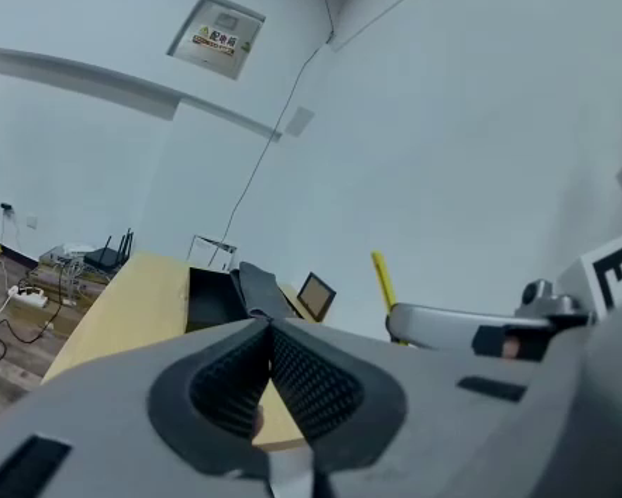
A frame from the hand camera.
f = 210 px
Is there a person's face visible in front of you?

No, none is visible.

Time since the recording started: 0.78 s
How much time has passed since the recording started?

0.78 seconds have passed since the recording started.

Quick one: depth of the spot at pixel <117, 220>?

970 millimeters

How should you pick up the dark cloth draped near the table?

Pinch a fold and lift gently.

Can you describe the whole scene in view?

Grey gripper jaws with dark textured pads fill the foreground, pointing toward a light wooden tabletop with a dark cloth-like item and a small framed panel near it. Behind are plain pale walls with a metal electrical panel high up and a long cable running down. On the left, cables and a black device with antennas sit near a wood-look floor.

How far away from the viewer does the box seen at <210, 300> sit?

520 millimeters

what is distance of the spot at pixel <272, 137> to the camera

1175 millimeters

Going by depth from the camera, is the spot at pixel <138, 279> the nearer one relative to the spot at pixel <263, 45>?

Yes

